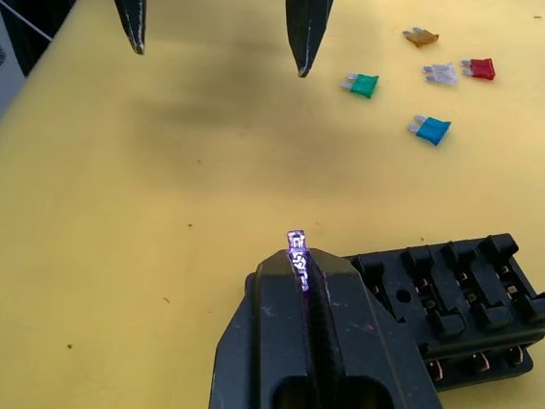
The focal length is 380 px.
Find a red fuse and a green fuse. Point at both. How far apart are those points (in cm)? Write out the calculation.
Red fuse: pixel (476, 67), depth ≈ 24.6 cm
Green fuse: pixel (360, 84), depth ≈ 22.4 cm
Offset in the image plane ≈ 8.4 cm
Depth offset = 24.6 - 22.4 = 2.2 cm
Straight-line distance = √(offset in the image plane² + depth offset²) = √(8.4² + 2.2²) = 8.7 cm
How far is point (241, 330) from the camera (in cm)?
6.9
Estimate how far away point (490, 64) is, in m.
0.248
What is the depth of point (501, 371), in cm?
13.0
